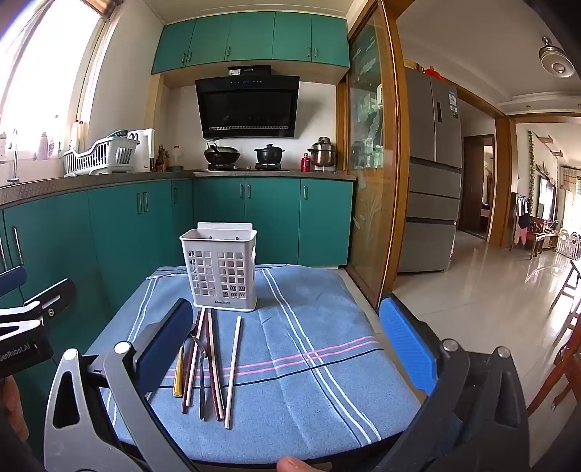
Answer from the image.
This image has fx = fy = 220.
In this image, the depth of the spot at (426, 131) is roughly 1.42 metres.
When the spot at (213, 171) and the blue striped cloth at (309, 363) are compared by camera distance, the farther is the spot at (213, 171).
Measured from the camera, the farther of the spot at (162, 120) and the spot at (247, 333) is the spot at (162, 120).
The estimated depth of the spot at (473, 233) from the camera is 3.36 metres.
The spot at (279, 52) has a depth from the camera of 1.41 metres.
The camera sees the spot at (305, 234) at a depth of 1.74 metres.
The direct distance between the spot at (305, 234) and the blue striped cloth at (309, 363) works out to 1.46 metres.
